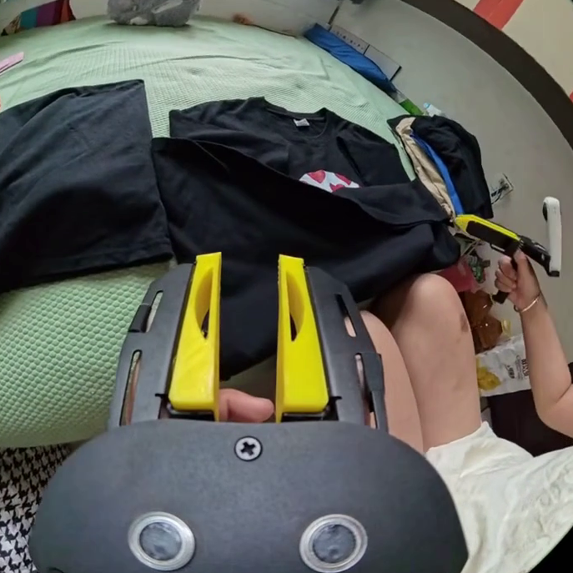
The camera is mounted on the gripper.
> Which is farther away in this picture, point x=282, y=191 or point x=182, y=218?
Point x=282, y=191.
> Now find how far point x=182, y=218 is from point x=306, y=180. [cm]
Approximately 23.4 centimetres.
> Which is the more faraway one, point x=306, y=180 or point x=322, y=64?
Point x=322, y=64.
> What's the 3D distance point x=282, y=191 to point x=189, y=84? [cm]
Approximately 38.1 centimetres.
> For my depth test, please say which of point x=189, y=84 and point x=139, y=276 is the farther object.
Point x=189, y=84.
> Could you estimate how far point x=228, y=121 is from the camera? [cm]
Approximately 36.4 centimetres.
